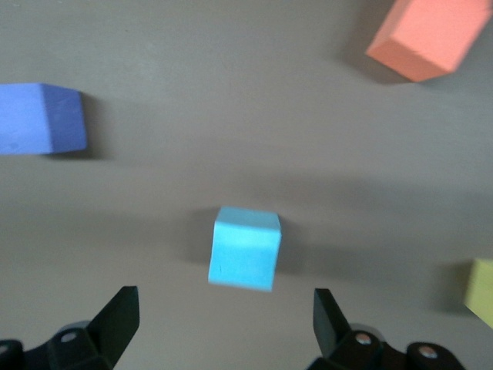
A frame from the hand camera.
How far ahead, along the approach direction, is the blue cube seen at <247, 234> from the gripper fingers?
=> Still 4.5 in.
Do I correct left or right to get aligned with the blue cube seen at <247, 234>?
=> For the blue cube seen at <247, 234>, it's right.
